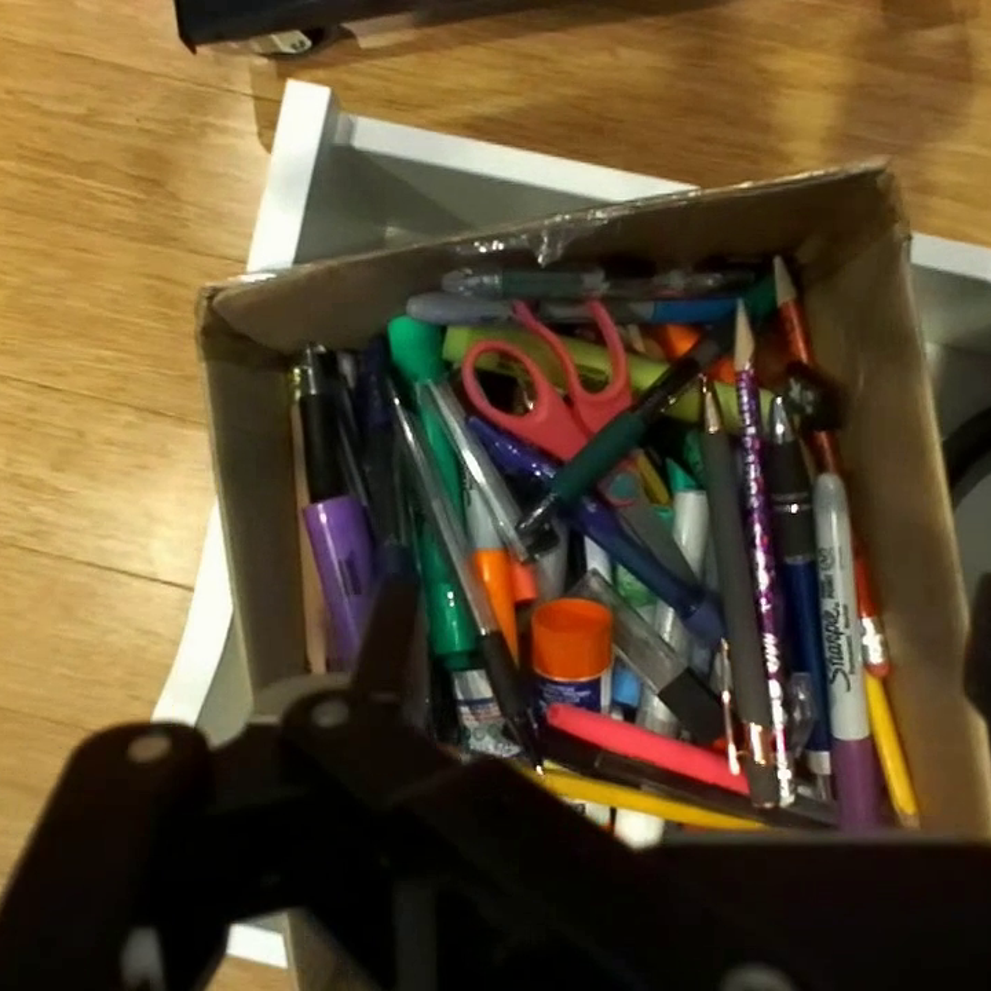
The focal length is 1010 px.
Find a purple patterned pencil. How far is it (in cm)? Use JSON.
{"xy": [743, 325], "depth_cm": 32.9}
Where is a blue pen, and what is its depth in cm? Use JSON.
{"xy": [786, 470], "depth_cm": 32.0}
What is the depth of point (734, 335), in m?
0.339
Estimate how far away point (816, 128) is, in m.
0.823
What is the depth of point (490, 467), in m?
0.331
